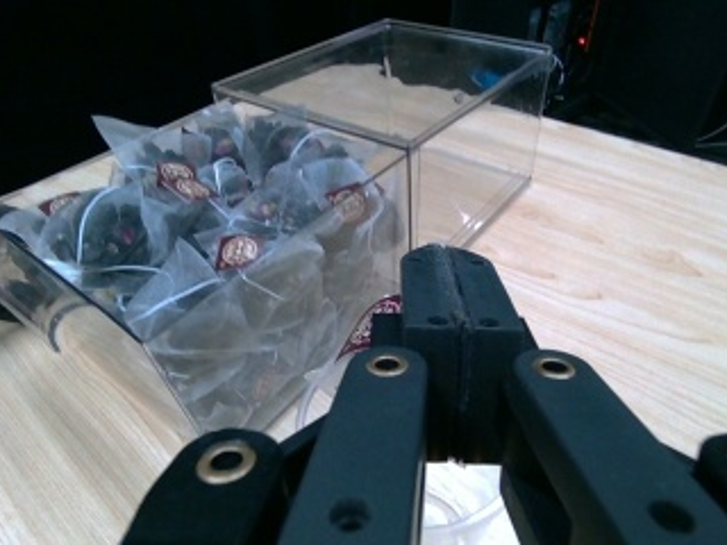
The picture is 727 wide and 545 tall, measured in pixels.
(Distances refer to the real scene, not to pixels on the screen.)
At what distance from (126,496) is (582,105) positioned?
2.00 metres

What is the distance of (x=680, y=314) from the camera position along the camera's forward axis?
29.3cm

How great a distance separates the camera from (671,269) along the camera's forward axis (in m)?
0.32

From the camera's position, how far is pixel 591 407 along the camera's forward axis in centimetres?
6.3

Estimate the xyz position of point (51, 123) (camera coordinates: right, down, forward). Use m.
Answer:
(-0.644, -0.309, 1.068)

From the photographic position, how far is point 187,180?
24.6cm

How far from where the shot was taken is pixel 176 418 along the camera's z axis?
10.39 inches

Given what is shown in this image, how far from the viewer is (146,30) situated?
112.3 cm

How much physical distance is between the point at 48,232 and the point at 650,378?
0.31 meters

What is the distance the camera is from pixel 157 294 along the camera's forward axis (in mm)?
204

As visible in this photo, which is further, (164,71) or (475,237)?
(164,71)

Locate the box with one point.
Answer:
[466, 103]

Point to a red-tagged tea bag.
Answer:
[369, 332]

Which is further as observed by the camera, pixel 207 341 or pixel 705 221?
pixel 705 221

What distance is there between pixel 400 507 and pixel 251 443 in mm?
22

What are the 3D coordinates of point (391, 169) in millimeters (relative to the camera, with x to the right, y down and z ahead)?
(14, -51, 244)

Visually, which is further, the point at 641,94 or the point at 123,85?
the point at 641,94

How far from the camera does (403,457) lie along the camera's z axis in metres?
0.06

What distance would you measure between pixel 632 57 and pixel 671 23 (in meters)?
0.20
